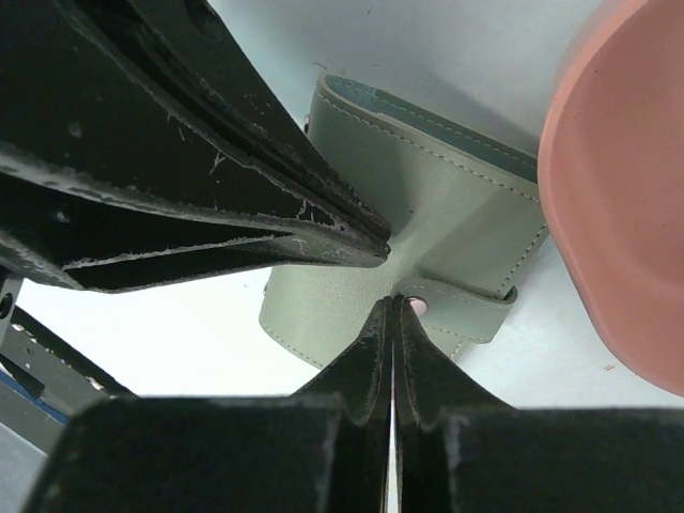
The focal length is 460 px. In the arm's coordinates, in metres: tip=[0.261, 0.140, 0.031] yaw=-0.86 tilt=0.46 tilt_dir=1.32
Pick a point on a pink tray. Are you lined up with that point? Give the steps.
Pink tray: pixel (682, 189)
Spot straight below the gripper: (409, 275)
Offset right in the image ≈ 0.077 m
Offset up in the image ≈ 0.043 m
Image right, in the arm's axes = (cos(yaw), sin(yaw)) = (cos(-0.86), sin(-0.86)) = (0.652, -0.758)
Image up, in the arm's axes = (-sin(yaw), cos(yaw)) = (0.758, 0.652)
Move = offset right × image right + offset up × image up = 0.077 × (0.652, -0.758) + 0.043 × (0.758, 0.652) = (0.083, -0.030) m
New position = tip + move = (0.261, 0.140) + (0.083, -0.030) = (0.344, 0.110) m
Length of the move = √(0.083² + (-0.030)²) = 0.088 m
Lined up (within 0.02 m)? 0.088 ≥ 0.02, so no
